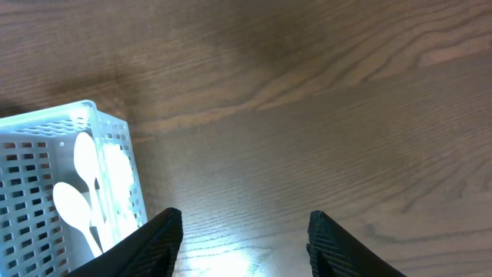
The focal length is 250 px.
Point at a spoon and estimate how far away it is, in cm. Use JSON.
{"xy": [71, 203], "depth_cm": 30.4}
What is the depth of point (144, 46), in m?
0.33
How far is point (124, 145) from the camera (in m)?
0.31
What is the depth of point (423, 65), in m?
0.33
